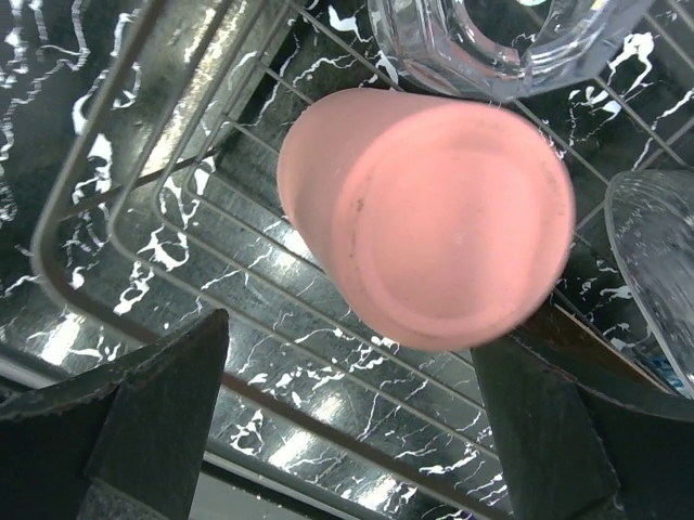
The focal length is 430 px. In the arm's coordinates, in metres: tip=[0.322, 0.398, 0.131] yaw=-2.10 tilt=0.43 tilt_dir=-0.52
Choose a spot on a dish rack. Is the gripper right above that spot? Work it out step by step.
Dish rack: pixel (203, 163)
Where the gripper would land: (348, 212)
Offset right in the picture ≈ -0.083 m
Offset up in the picture ≈ 0.031 m
Picture right, in the arm's axes = (cos(yaw), sin(yaw)) = (cos(-2.10), sin(-2.10)) = (-0.505, -0.863)
Picture up, in the arm's axes = (-sin(yaw), cos(yaw)) = (0.863, -0.505)
Move = offset right × picture right + offset up × picture up = -0.083 × (-0.505, -0.863) + 0.031 × (0.863, -0.505) = (0.069, 0.056) m
Goal = tip + move = (0.322, 0.398) + (0.069, 0.056) = (0.391, 0.454) m
Length of the move = √(0.069² + 0.056²) = 0.089 m
Lined up (within 0.02 m)? 0.089 ≥ 0.02, so no
